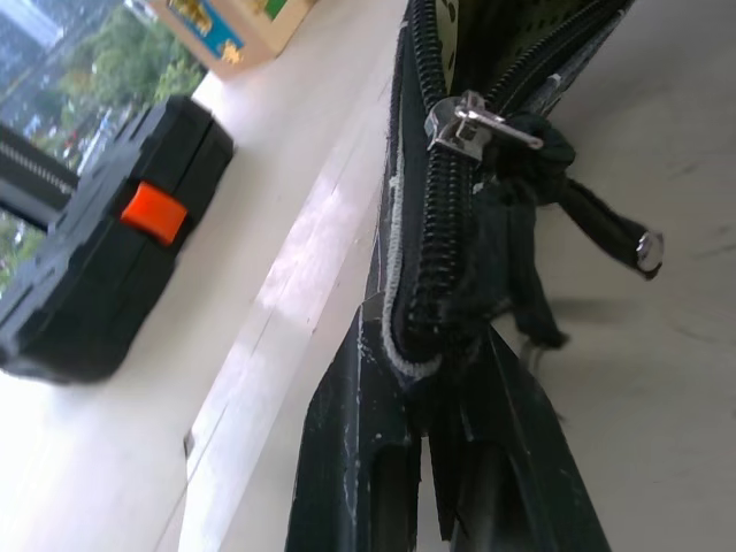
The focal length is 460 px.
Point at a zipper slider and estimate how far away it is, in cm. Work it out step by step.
Pixel: (461, 125)
Opposite edges: (429, 113), (543, 144)
Size in the image = sqrt((543 - 429)^2 + (144 - 113)^2) = 118 px
Real size: about 1.8 cm
Depth = focal length * real size / size in the image = 460 * 1.8 / 118 = 7.0 cm
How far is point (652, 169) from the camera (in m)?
0.14
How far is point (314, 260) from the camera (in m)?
0.22
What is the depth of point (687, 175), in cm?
13.5
